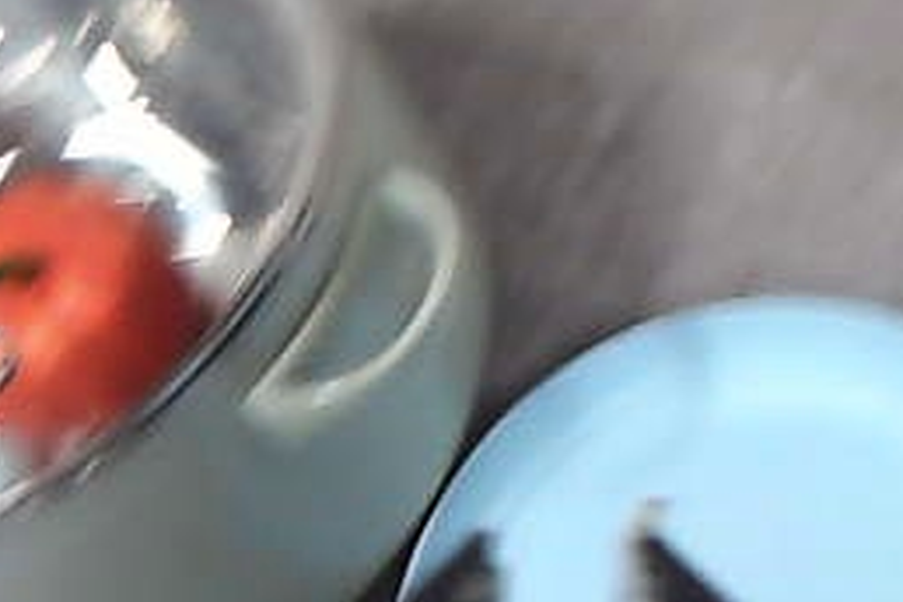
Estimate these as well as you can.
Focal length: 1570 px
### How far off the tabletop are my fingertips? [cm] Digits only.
29.1

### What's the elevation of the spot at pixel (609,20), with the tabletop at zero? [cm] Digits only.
0.0

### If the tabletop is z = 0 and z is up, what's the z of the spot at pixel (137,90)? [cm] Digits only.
7.2

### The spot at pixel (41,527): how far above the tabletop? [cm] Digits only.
12.6

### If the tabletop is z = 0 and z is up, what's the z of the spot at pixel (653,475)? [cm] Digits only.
0.0

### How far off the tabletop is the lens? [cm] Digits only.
41.0

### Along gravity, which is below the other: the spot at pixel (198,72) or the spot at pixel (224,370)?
spot at pixel (198,72)

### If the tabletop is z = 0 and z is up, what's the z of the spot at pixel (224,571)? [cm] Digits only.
7.5

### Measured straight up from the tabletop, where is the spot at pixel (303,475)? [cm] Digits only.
8.3

